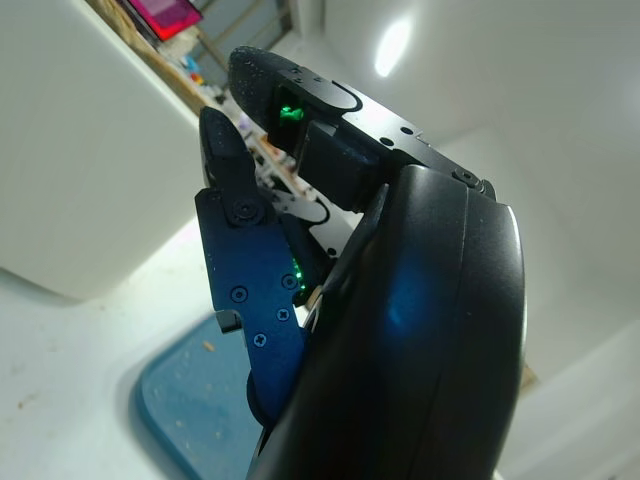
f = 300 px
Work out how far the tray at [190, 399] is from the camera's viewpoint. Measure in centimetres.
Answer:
24 cm from the camera.
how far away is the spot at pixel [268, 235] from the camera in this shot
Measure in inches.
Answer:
Depth: 3 in.
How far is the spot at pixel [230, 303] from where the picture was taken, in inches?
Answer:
Maybe 3 in.
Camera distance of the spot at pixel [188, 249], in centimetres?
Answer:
Looks like 41 cm.
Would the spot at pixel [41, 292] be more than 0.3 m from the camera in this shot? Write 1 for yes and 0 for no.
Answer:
0
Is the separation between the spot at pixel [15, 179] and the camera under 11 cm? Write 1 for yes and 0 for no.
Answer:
0
